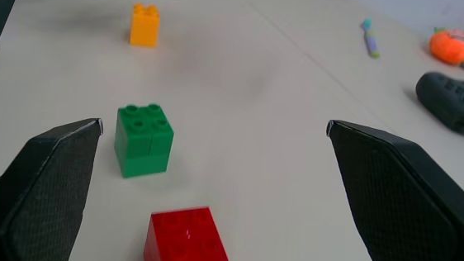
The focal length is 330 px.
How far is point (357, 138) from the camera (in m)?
0.085
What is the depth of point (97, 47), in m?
0.361
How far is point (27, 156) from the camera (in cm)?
6.8
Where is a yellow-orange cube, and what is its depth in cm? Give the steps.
Pixel: (144, 26)
Endpoints: (143, 46), (146, 5)
Apparent size = sqrt((146 - 143)**2 + (46 - 5)**2) = 41 px
Actual size ~ 4.6 cm
Depth = focal length * actual size / apparent size = 330 * 4.6 / 41 = 37.0 cm
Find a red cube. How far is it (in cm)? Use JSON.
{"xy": [185, 255], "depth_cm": 14.9}
